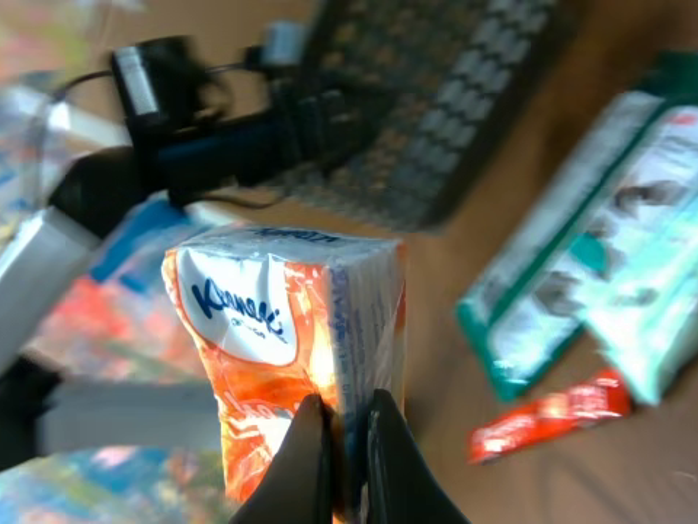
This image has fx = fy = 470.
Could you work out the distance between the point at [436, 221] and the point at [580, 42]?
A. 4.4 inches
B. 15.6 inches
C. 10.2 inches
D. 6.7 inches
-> C
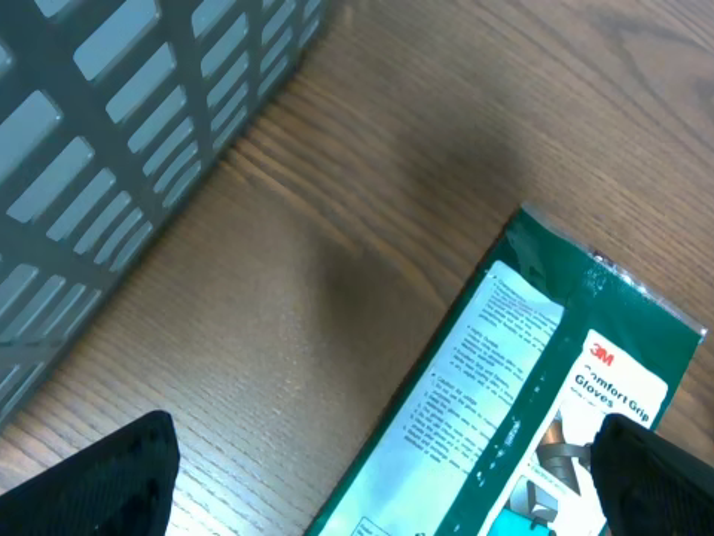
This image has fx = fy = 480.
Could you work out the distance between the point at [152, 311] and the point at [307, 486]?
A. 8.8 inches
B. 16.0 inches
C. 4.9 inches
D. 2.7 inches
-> C
